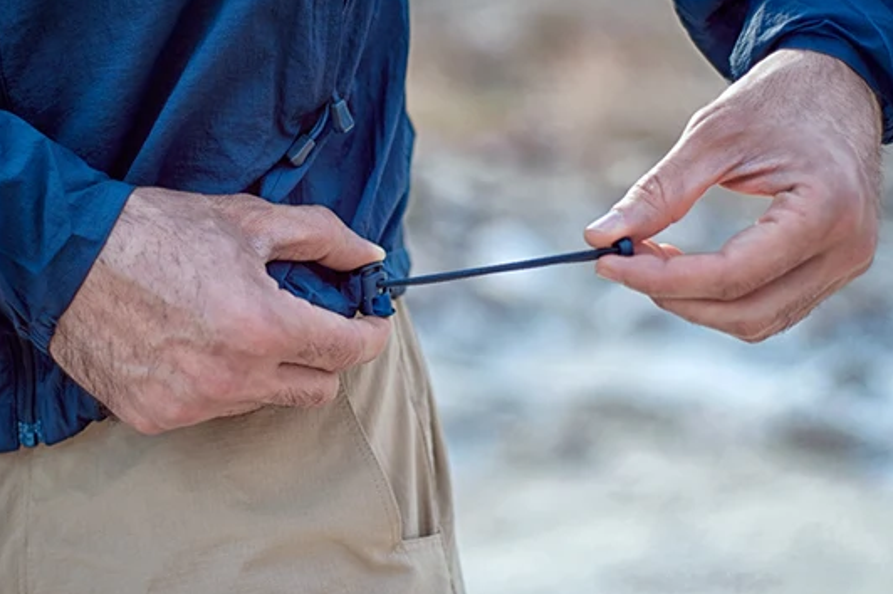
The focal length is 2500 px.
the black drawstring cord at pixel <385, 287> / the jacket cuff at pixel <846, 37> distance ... 23.9 cm
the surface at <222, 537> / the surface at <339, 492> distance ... 5.8 cm
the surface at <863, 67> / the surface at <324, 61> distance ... 25.0 cm
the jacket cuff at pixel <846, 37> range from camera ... 113.4 cm
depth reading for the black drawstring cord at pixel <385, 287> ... 111.0 cm
